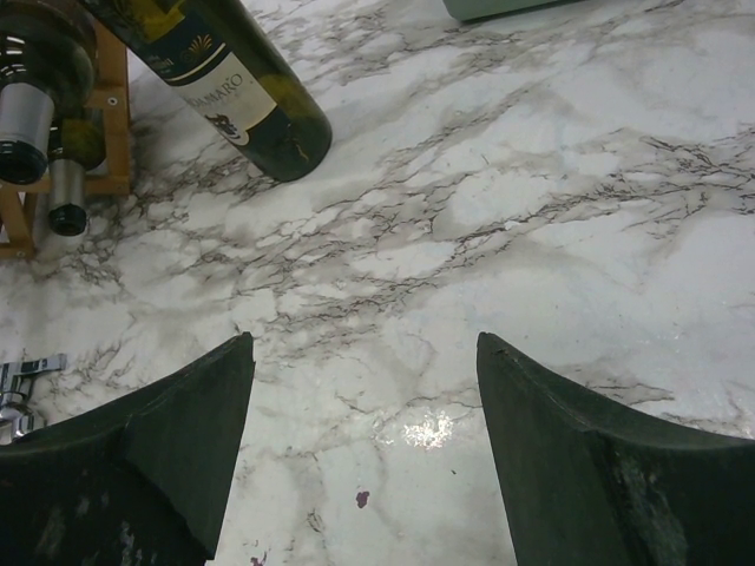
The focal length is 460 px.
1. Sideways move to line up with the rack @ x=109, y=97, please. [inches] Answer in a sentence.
The left/right displacement of the rack @ x=109, y=97 relative to the tool tip is 9.2 inches left.
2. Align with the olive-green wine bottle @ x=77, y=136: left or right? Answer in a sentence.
Relative to my fingers, the olive-green wine bottle @ x=77, y=136 is on my left.
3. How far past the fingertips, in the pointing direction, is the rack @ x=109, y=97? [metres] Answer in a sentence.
To be level with the rack @ x=109, y=97, the gripper must still advance 0.311 metres.
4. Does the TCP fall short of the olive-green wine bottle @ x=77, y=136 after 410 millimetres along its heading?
No.
